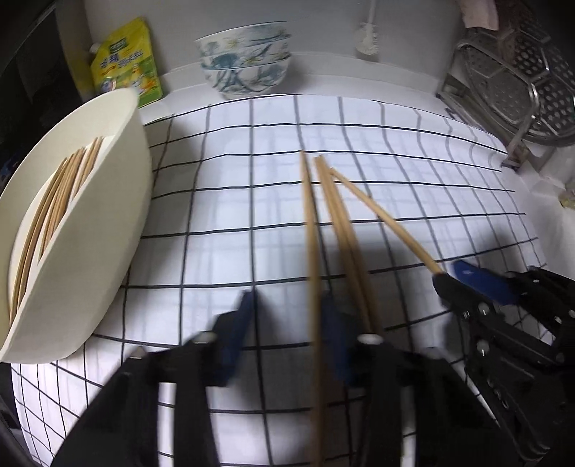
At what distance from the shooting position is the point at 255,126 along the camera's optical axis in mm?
201

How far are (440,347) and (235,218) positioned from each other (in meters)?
0.170

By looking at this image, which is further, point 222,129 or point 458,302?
point 222,129

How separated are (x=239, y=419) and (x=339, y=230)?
5.28 inches

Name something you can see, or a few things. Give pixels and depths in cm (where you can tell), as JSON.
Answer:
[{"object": "checked cloth", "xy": [396, 201], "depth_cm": 16.6}, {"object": "yellow pouch", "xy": [124, 68]}, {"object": "metal rack", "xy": [522, 89]}, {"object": "brush", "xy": [367, 35]}, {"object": "cream tub", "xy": [106, 216], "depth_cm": 8.9}]

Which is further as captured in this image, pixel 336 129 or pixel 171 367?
pixel 336 129

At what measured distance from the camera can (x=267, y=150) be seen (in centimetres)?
19.1

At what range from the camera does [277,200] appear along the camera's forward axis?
16.3cm

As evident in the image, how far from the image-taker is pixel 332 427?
0.086 m

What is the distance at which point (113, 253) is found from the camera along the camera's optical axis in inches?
4.00

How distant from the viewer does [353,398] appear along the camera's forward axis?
0.096 metres

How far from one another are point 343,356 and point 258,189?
0.133 m

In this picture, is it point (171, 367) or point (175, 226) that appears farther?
point (175, 226)

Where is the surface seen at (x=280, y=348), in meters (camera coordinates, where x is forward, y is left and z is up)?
(0.112, 0.004, -0.064)

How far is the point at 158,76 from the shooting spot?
0.856 ft

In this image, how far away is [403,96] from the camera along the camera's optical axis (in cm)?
29.4

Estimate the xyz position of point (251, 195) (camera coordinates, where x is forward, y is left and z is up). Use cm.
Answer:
(16.4, 2.7, 2.9)

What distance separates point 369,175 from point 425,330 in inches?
5.20
